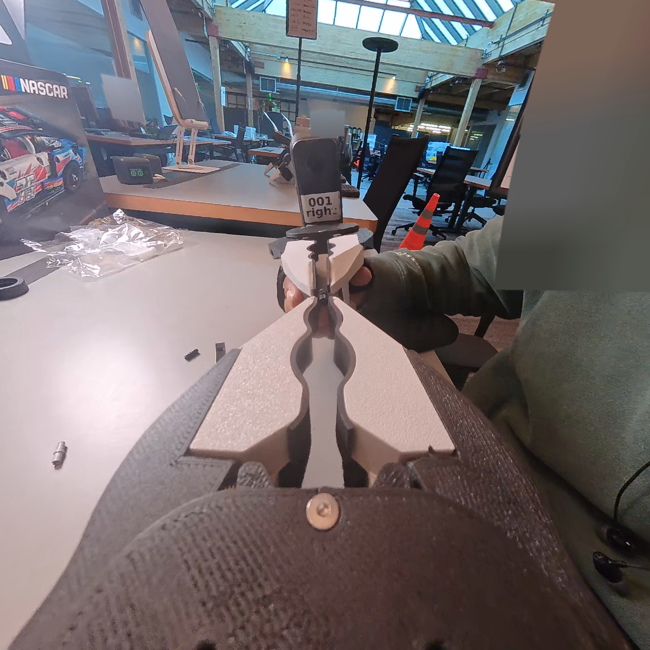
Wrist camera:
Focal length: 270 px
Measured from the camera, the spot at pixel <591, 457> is 201 mm away.
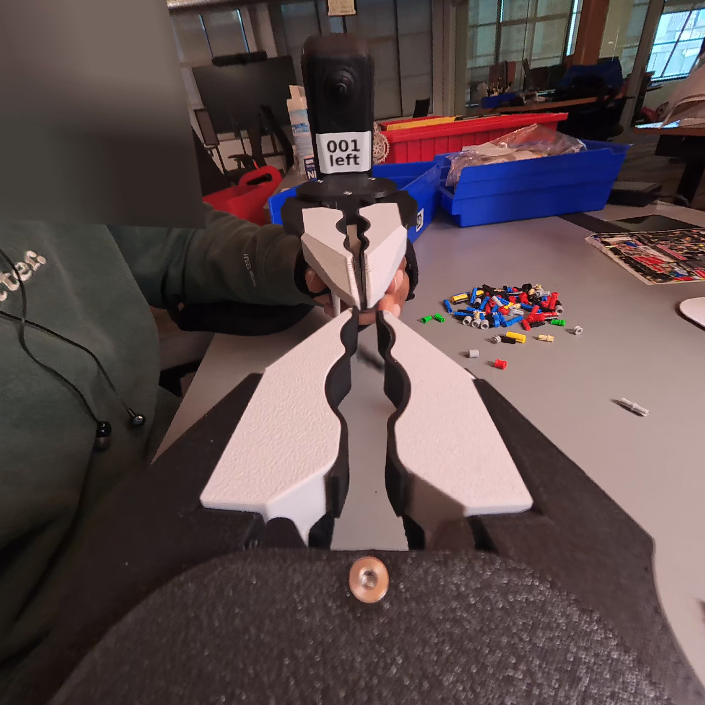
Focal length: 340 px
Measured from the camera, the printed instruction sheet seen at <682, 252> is 410 mm away.
